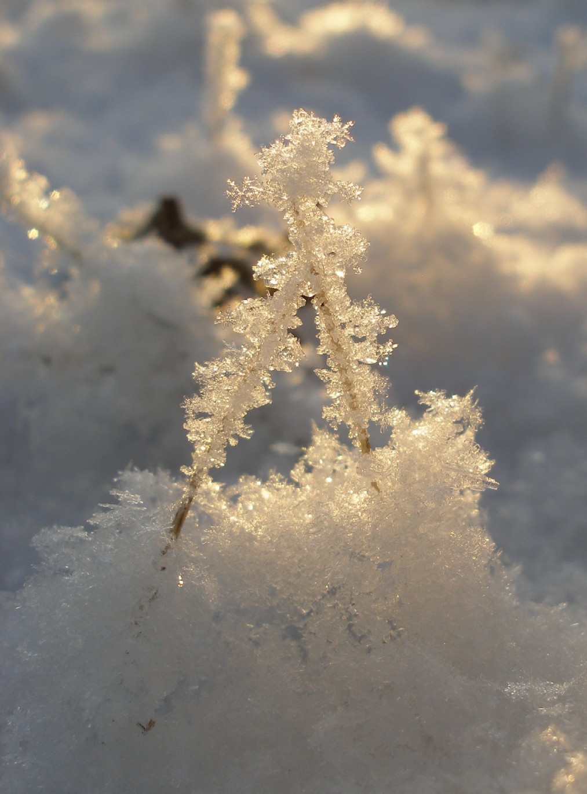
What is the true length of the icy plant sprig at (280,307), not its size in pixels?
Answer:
6.0 centimetres
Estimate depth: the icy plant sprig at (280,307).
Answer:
13.7 centimetres
